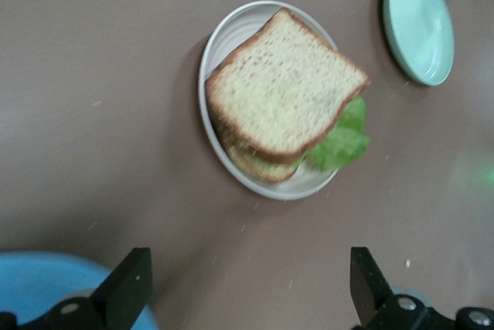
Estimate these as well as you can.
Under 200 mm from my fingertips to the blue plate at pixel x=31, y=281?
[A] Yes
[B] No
[A]
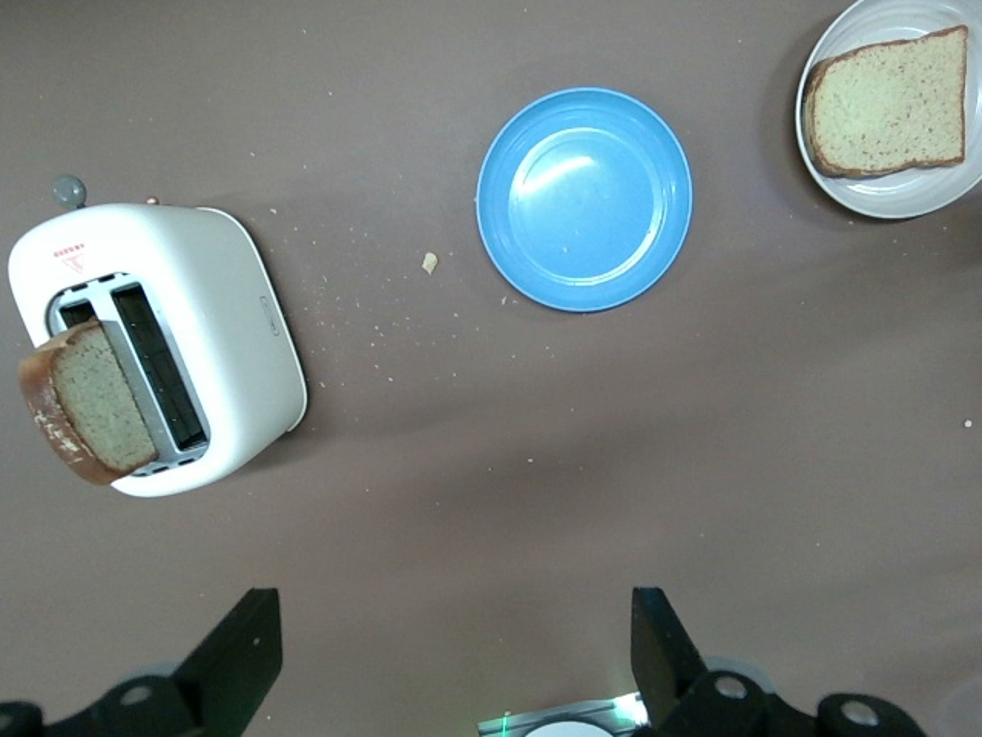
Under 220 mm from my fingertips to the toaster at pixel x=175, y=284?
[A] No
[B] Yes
[A]
